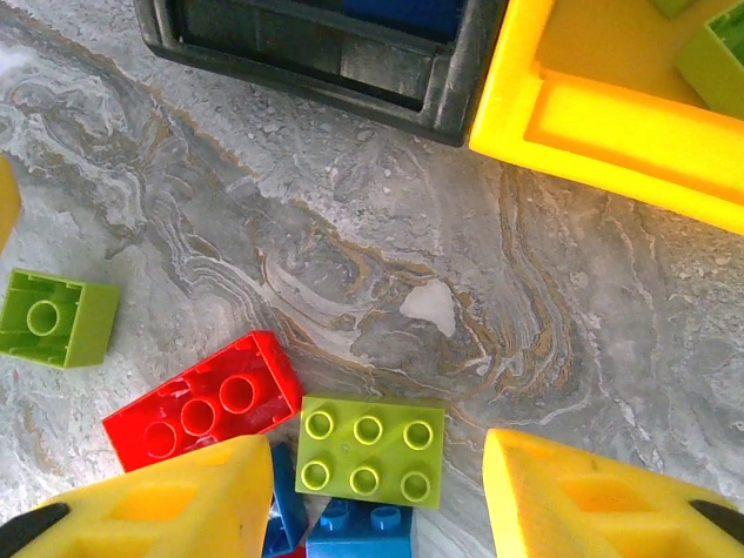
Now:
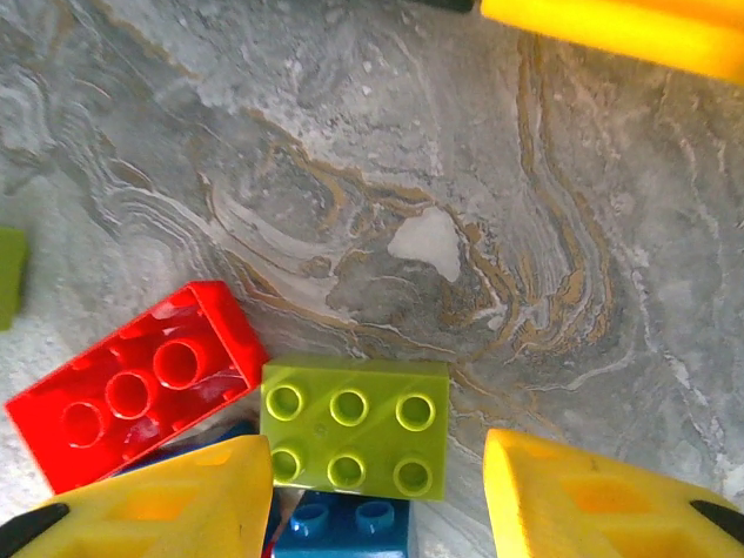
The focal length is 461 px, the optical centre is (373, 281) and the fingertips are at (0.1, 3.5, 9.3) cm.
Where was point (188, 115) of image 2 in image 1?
[250, 204]
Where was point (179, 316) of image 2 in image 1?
[241, 357]
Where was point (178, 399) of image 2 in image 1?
[234, 423]
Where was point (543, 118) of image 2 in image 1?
[519, 214]
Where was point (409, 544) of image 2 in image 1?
[412, 545]
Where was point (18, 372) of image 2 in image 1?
[101, 399]
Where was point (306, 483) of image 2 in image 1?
[332, 490]
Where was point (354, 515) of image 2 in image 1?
[369, 516]
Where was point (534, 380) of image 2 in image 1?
[512, 416]
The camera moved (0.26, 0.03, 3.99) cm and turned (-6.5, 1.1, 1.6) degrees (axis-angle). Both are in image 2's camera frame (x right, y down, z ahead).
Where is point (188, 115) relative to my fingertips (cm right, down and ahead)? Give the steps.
In image 1: (250, 204)
Lens distortion: small
With the camera's turn undone = (250, 204) rotated by (6.5, -1.1, -1.6) degrees = (234, 152)
Disparity in x = 234 − 188 = 46 px
Pixels from centre = 234 − 373 = -139 px
Depth = (focal length × move right − pixels from centre × move ahead) / disparity = (461 × 0.26 − (-139) × 3.99) / 46 = (119.86 − (-554.61)) / 46 = 674.47 / 46 = 14.7 cm
Right of the camera = (x − centre x) × depth / focal length = (188 − 373) × 14.7 / 461 = -5.9 cm
Down from the camera = (y − centre y) × depth / focal length = (115 − 281) × 14.7 / 461 = -5.3 cm
Offset = (right, down, depth) − fingertips = (-5.9, -5.3, 14.7) − (0.1, 3.5, 9.3) = (-6.0, -8.8, 5.4) cm
Between the fingers? no
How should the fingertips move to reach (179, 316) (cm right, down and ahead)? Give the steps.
In image 1: (241, 357)
Lens distortion: small
With the camera's turn undone = (241, 357) rotated by (6.5, -1.1, -1.6) degrees = (235, 308)
Disparity in x = 235 − 179 = 56 px
Pixels from centre = 235 − 373 = -138 px
Depth = (focal length × move right − pixels from centre × move ahead) / disparity = (461 × 0.26 − (-138) × 3.99) / 56 = (119.86 − (-550.62)) / 56 = 670.48 / 56 = 12.0 cm
Right of the camera = (x − centre x) × depth / focal length = (179 − 373) × 12.0 / 461 = -5.0 cm
Down from the camera = (y − centre y) × depth / focal length = (316 − 281) × 12.0 / 461 = 0.9 cm
Offset = (right, down, depth) − fingertips = (-5.0, 0.9, 12.0) − (0.1, 3.5, 9.3) = (-5.1, -2.6, 2.7) cm
Between the fingers? no
